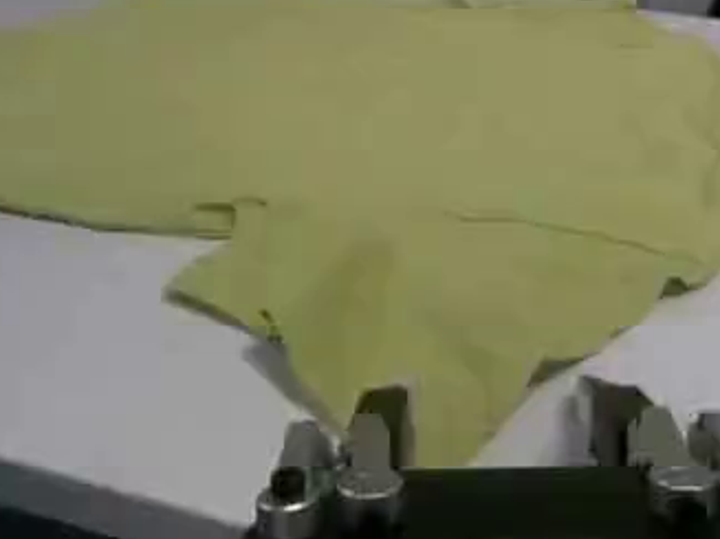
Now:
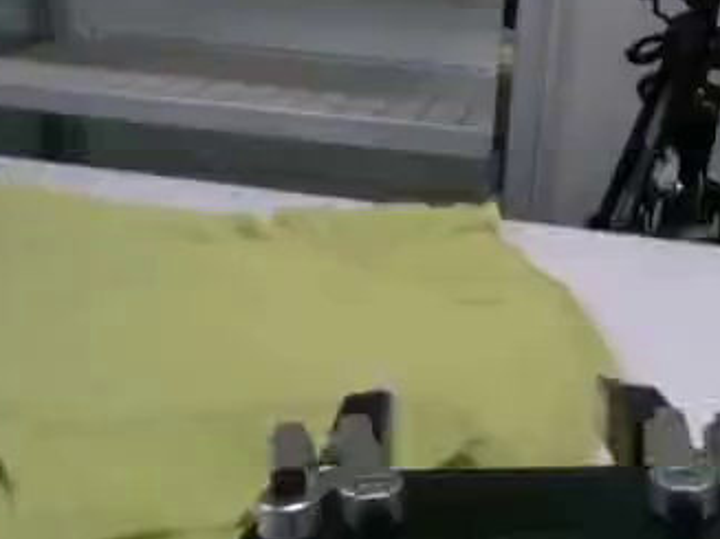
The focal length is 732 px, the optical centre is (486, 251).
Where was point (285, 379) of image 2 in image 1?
[514, 78]
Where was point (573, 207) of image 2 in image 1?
hidden
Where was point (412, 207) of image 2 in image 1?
out of view
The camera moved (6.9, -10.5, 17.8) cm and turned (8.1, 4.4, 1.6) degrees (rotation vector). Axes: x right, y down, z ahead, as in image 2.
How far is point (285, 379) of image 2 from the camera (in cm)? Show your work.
Same point in image 1: (514, 78)
Lens distortion: small
With the camera's turn undone = (514, 78) rotated by (-8.1, -4.4, -1.6) degrees = (454, 185)
Parallax in y = 185 - 379 = -194 px
Pixels from centre = 185 - 251 = -66 px
Depth = (focal length * move down - pixels from centre * move ahead) / parallax = (732 * (-10.5) - (-66) * 17.8) / (-194) = (-7686 - (-1174.8)) / (-194) = -6511.2 / (-194) = 33.6 cm
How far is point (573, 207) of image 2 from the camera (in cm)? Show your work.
Same point in image 1: hidden, so can't triangulate
Depth ~ 147.8 cm
